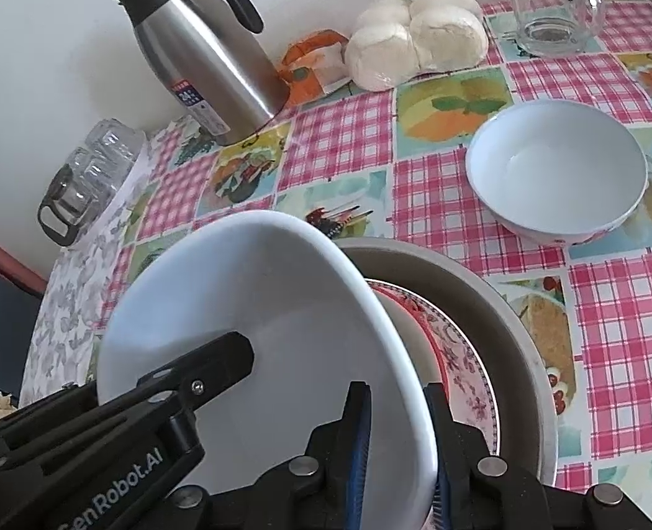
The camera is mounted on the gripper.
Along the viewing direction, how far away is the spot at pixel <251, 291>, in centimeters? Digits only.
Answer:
13.9
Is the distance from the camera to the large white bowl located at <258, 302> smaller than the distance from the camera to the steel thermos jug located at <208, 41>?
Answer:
Yes
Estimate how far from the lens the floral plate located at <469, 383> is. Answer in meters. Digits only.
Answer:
0.166
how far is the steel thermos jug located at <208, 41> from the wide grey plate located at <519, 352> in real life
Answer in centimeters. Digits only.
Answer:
43.4
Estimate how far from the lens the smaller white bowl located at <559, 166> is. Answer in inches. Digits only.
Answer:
8.3
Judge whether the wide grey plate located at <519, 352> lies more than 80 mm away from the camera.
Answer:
Yes
